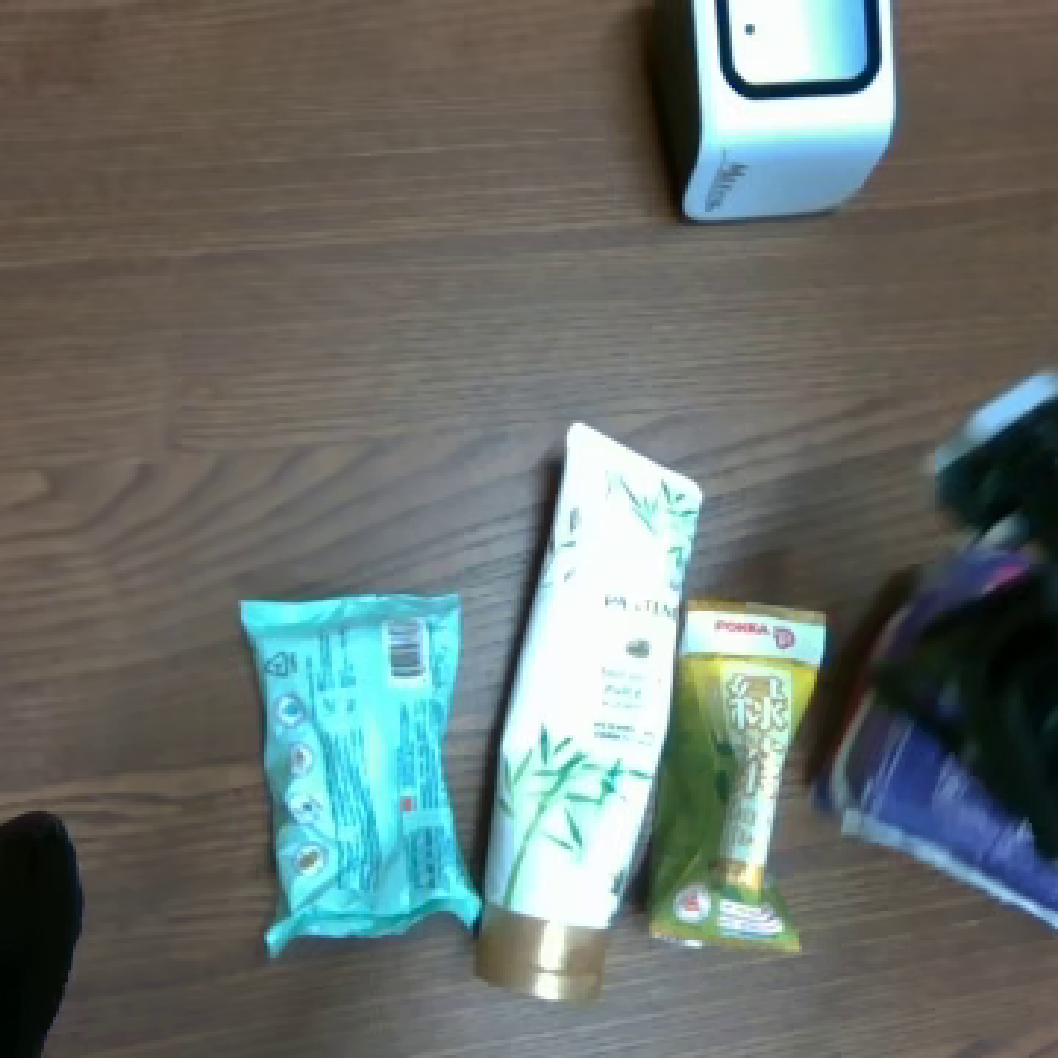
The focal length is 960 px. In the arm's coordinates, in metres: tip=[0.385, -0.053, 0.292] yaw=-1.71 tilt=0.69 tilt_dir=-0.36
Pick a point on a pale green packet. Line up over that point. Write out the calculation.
Pale green packet: at (360, 656)
Where the gripper would land: (429, 770)
Gap right in the image ≈ -0.028 m
Gap up in the image ≈ 0.043 m
Image right, in the arm's axes = (cos(yaw), sin(yaw)) = (cos(-1.71), sin(-1.71)) = (-0.139, -0.990)
Image up, in the arm's axes = (-sin(yaw), cos(yaw)) = (0.990, -0.139)
Move = gap right * image right + gap up * image up = -0.028 * (-0.139, -0.990) + 0.043 * (0.990, -0.139) = (0.046, 0.022) m
Goal = tip + move = (0.385, -0.053) + (0.046, 0.022) = (0.431, -0.031) m
Distance to move = sqrt(0.046^2 + 0.022^2) = 0.051 m
Lined up already (within 0.02 m)? 0.051 >= 0.02, so no
